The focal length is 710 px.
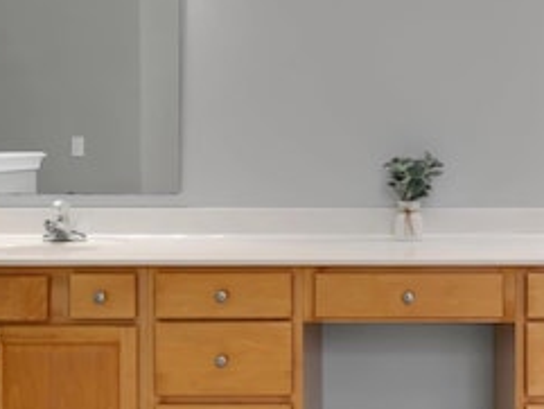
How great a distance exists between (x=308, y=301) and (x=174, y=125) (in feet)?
3.01

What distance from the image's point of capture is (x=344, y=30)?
101 inches

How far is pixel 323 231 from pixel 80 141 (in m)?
0.95

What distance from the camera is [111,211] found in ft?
9.06

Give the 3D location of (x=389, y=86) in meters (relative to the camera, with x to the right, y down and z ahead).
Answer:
(0.44, -0.44, 2.56)

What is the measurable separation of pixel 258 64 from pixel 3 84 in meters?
0.93

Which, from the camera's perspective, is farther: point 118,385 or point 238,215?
point 238,215

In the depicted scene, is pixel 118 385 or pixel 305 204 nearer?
pixel 118 385

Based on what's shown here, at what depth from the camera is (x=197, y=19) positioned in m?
2.67

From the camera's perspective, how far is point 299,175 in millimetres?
2647

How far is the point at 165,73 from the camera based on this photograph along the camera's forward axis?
8.80 feet

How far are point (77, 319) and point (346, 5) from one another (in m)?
1.38

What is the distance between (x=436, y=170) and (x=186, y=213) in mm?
931

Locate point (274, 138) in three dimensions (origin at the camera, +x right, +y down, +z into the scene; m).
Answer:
(0.02, -0.25, 2.65)

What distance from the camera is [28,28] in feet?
9.10

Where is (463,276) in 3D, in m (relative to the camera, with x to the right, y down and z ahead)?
(0.57, 0.21, 2.06)

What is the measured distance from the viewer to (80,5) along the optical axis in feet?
8.96

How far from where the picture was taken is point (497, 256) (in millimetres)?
2039

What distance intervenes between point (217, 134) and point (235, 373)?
910 mm

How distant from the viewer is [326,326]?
2663 millimetres
